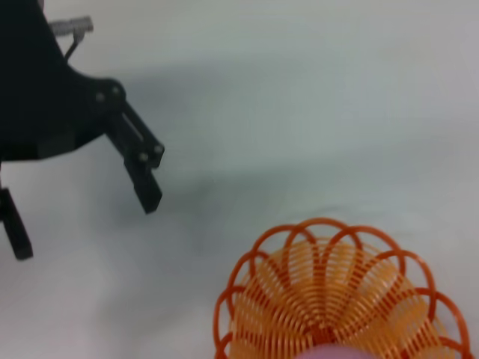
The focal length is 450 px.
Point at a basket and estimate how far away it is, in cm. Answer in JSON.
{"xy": [322, 291], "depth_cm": 27.1}
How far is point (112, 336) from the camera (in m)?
0.280
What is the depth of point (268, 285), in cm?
26.6
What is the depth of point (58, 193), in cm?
35.5
